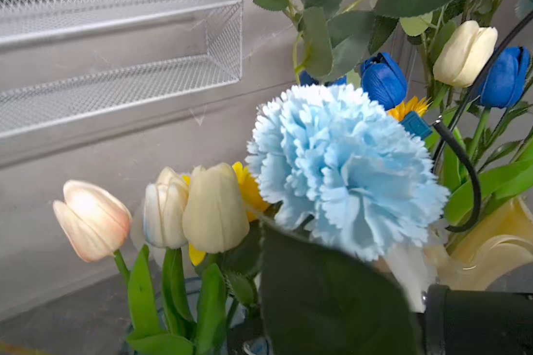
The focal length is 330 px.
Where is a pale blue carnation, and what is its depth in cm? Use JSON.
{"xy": [336, 160], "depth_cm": 10.0}
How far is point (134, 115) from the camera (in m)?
0.490
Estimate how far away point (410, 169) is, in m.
0.099
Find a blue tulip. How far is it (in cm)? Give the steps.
Position in the image: (504, 84)
Edge pixels: (488, 73), (525, 82)
Apparent size = sqrt((525 - 488)^2 + (82 - 73)^2) = 38 px
Real size ≈ 2.8 cm
Distance = focal length * real size / apparent size = 330 * 2.8 / 38 = 24.3 cm
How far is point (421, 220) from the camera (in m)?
0.095
